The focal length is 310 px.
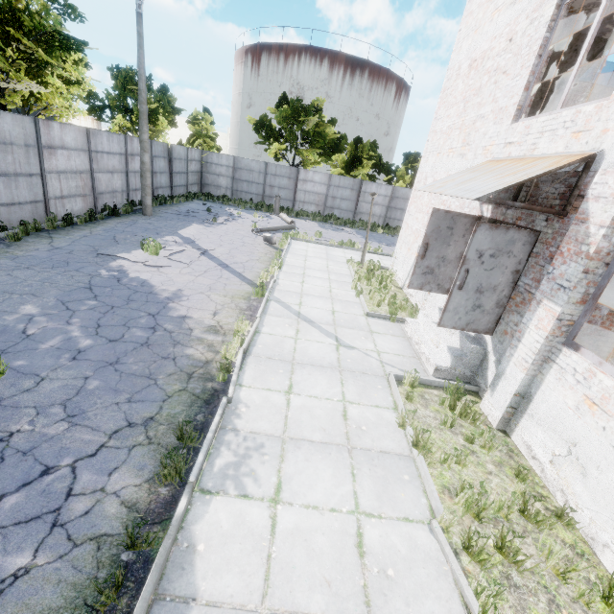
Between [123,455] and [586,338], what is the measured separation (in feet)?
22.8

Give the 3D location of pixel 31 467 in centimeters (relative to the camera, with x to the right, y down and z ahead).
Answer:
(-323, 188, 359)

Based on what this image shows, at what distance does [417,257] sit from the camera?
26.8 ft

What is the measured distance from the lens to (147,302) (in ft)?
25.3

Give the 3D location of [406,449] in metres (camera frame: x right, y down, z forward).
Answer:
(1.56, 2.23, 4.81)

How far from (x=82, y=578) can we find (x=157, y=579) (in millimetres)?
678

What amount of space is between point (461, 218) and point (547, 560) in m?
6.73

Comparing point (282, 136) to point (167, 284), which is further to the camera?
point (282, 136)

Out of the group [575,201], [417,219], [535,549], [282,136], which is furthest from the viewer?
[282,136]

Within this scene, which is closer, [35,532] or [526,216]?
[35,532]

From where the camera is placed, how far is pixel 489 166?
6.72 m

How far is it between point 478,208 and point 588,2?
4.50 meters

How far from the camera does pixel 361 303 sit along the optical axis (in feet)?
33.4

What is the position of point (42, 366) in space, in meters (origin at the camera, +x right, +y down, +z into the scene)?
(-4.40, 0.98, 5.11)

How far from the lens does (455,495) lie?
4.21m

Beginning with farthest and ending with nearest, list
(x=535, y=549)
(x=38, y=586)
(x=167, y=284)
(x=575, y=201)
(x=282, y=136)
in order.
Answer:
(x=282, y=136), (x=167, y=284), (x=575, y=201), (x=535, y=549), (x=38, y=586)

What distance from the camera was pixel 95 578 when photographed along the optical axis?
9.18ft

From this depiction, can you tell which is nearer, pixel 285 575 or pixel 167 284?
pixel 285 575

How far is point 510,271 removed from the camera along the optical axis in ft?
19.3

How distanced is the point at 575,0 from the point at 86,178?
17403 millimetres

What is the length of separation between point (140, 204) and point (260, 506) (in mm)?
19759

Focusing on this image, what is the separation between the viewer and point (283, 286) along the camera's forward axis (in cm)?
1040

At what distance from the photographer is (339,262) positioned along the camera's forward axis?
573 inches
